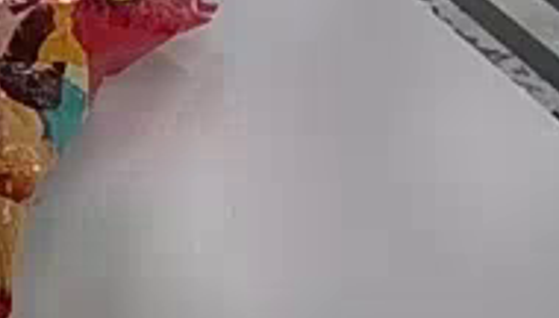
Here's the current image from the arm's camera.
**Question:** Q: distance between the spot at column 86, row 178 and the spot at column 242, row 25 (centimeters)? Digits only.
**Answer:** 18.1

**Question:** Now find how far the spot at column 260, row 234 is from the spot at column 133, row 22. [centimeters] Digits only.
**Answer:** 10.3

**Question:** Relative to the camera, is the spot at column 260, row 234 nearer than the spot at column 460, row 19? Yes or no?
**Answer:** Yes.

